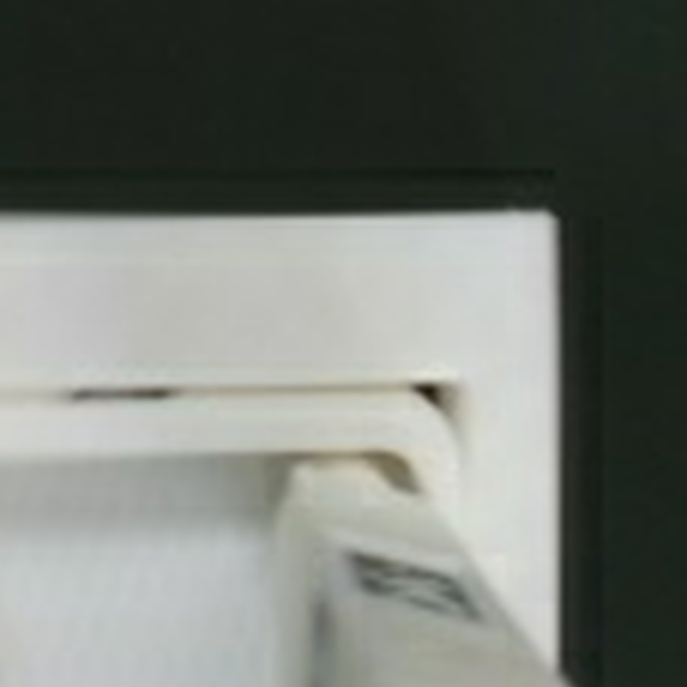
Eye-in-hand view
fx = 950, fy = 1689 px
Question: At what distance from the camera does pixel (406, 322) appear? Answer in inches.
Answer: 8.2 inches

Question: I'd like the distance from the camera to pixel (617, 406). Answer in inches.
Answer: 9.6 inches

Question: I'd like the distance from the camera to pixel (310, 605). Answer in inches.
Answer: 6.7 inches

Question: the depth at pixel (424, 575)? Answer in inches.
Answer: 6.5 inches

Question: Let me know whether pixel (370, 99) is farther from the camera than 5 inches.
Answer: Yes

